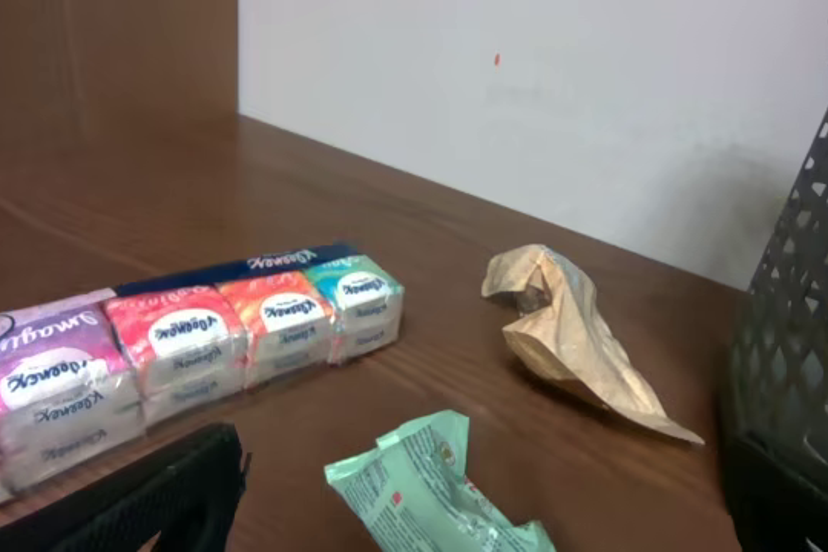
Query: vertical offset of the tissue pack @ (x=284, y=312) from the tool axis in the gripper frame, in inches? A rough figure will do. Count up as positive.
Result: -3
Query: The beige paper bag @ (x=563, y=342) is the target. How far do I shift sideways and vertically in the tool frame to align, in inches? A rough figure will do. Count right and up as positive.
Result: (+2, -5)
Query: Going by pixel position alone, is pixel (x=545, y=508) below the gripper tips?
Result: yes
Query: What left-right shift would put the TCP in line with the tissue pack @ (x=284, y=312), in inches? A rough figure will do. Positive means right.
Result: -5
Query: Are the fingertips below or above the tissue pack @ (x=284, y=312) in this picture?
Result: below
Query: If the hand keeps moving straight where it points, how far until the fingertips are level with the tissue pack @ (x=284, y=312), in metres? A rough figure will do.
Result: 0.18
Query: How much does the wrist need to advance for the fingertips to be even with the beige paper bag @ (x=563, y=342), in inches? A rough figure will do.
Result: 9
